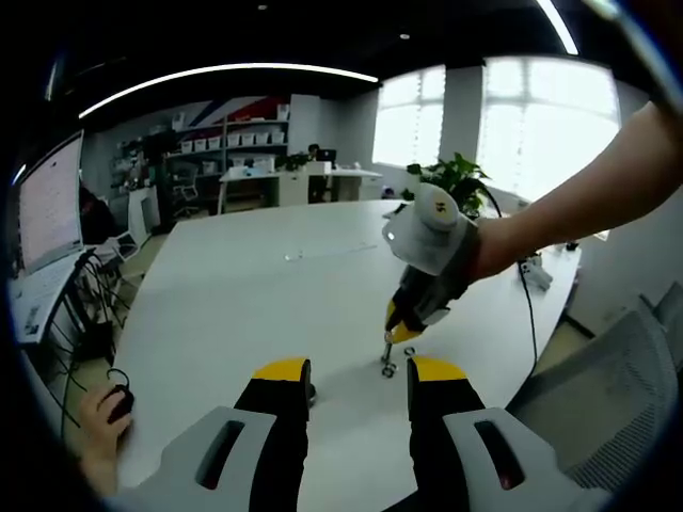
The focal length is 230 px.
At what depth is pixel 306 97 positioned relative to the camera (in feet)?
14.617

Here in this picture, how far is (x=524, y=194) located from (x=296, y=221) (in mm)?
2419

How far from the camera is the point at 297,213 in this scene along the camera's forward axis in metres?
0.996

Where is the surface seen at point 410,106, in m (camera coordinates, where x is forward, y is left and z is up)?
(3.209, -0.954, 2.659)

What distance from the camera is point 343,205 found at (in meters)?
1.174

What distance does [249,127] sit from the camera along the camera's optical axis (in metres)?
4.203

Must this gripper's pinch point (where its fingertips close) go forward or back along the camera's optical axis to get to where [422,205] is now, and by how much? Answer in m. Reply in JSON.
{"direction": "forward", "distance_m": 0.053}

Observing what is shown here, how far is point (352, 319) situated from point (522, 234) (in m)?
0.321

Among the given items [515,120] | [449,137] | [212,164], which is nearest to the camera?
[515,120]

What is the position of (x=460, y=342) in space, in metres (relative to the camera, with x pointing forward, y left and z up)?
(0.368, -0.195, -0.156)

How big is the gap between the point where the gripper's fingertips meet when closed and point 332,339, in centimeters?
26.0

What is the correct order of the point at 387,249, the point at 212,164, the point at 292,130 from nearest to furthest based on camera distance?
1. the point at 387,249
2. the point at 212,164
3. the point at 292,130

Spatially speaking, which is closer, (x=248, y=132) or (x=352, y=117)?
(x=248, y=132)

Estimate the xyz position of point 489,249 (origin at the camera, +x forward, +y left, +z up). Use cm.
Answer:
(20.7, -13.9, 1.0)

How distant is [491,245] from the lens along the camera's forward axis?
20.6 centimetres

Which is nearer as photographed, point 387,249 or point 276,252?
point 276,252

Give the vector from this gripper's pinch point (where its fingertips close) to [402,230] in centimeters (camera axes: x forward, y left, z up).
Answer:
(7.9, -4.6, 7.6)

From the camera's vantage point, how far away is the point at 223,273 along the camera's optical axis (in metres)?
0.514

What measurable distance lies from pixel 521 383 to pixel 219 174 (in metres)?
5.614

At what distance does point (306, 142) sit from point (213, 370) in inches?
222.51

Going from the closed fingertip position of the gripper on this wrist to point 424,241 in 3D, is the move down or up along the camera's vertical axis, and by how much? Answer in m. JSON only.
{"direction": "up", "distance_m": 0.065}

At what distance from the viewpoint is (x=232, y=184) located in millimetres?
4004

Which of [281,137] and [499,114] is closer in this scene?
[499,114]

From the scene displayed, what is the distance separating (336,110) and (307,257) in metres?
5.768

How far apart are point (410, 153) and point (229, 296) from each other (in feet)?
12.378

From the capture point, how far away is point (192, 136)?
3.683 m

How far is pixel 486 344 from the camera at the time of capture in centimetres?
36.1
